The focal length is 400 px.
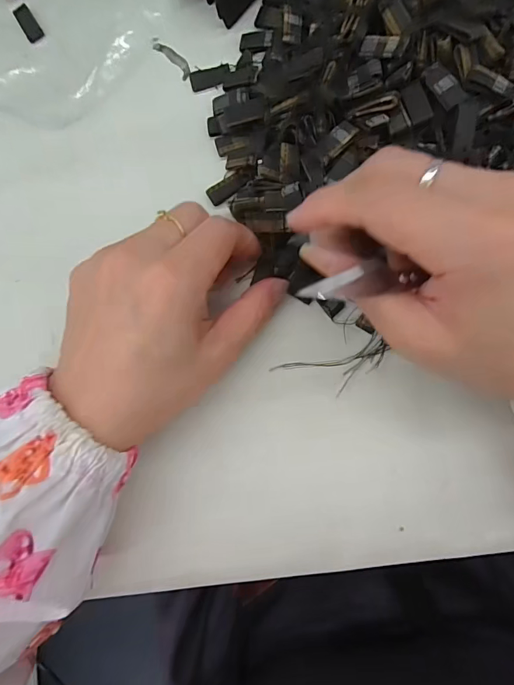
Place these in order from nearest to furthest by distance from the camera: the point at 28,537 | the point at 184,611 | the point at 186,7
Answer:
the point at 28,537
the point at 186,7
the point at 184,611

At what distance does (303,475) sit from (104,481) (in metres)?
0.10

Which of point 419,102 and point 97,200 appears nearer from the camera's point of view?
point 419,102

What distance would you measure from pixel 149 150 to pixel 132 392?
0.18 m

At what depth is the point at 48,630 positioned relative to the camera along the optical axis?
194 mm

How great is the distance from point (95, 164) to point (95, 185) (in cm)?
1.2

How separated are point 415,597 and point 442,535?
12.7 centimetres

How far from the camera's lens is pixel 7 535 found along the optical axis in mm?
137

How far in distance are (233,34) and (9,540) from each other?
27.5 centimetres

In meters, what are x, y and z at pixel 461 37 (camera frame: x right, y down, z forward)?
(0.092, -0.137, 0.175)

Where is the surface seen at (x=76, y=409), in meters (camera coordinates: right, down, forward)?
(-0.071, 0.026, 0.158)

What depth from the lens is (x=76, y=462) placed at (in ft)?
0.50

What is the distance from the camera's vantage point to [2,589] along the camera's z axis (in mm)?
135

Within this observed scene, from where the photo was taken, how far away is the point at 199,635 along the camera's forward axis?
368 millimetres

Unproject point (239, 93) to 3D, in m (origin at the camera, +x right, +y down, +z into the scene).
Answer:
(-0.009, -0.136, 0.215)

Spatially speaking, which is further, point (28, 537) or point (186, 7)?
point (186, 7)

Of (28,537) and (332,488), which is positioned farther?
(332,488)

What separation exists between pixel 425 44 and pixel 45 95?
216 millimetres

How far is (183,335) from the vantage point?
0.16m

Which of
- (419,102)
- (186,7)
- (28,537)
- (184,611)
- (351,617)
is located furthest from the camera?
(184,611)

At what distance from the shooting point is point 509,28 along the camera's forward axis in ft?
0.58

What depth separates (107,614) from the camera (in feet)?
1.64

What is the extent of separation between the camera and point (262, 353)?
0.691 feet
